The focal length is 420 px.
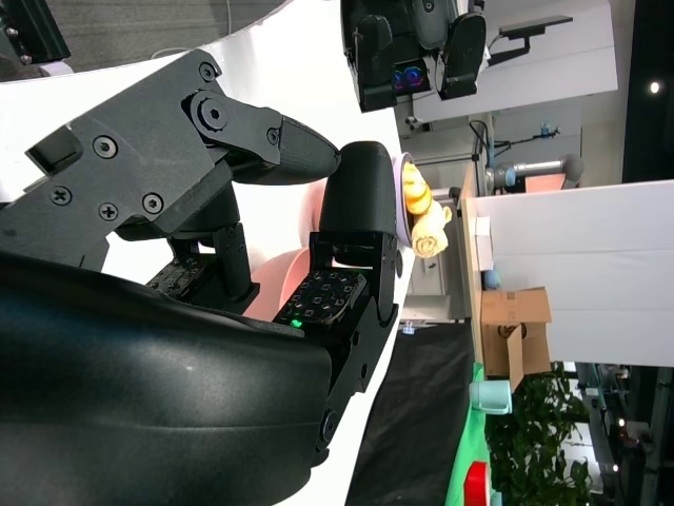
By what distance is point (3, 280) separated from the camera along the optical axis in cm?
4.8

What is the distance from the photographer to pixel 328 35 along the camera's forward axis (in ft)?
1.880

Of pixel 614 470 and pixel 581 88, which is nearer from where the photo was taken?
pixel 581 88

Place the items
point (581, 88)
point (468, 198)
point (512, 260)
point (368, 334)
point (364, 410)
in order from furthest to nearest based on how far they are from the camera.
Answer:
1. point (581, 88)
2. point (512, 260)
3. point (468, 198)
4. point (364, 410)
5. point (368, 334)

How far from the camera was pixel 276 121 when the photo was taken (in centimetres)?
10.6

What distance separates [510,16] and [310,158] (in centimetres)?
243.4

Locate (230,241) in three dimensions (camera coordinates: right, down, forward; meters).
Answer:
(-0.033, -0.004, 0.126)

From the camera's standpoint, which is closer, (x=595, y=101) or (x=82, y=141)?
(x=82, y=141)

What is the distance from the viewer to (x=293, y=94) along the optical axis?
0.460 metres

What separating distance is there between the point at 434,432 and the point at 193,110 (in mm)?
911

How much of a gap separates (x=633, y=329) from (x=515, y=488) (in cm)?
169.6

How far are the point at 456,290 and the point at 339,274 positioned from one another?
5.453 ft

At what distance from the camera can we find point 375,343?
126 millimetres

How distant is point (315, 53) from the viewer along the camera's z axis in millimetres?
527

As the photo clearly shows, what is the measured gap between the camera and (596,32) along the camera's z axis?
201.4cm

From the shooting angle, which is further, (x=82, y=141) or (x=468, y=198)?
(x=468, y=198)

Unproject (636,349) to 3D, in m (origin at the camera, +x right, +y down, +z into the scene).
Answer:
(1.374, 0.431, 1.901)

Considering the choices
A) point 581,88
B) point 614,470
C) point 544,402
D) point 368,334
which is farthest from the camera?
point 614,470

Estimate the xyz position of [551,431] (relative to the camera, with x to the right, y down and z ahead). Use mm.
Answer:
(1556, 1290, 3027)

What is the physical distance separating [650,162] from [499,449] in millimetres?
2557

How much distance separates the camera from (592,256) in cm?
174.6

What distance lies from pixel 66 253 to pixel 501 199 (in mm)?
1802

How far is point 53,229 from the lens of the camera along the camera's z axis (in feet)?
0.214
